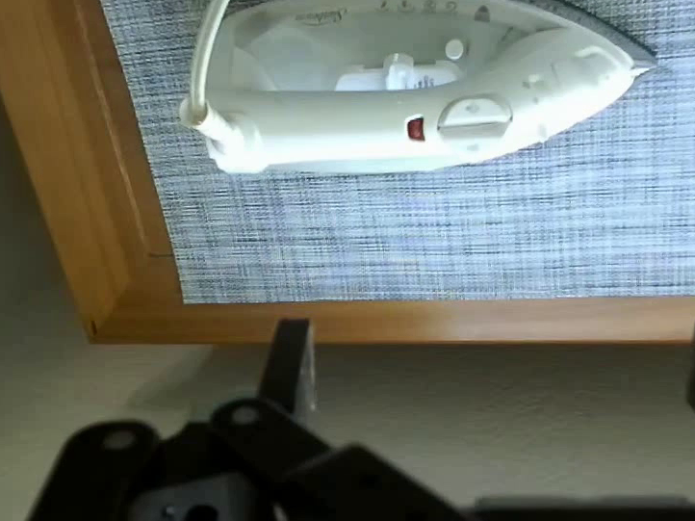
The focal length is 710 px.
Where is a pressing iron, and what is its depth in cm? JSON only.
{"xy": [377, 74], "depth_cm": 38.8}
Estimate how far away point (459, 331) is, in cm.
52.7
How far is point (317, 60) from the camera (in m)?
0.395
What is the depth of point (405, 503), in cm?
8.8
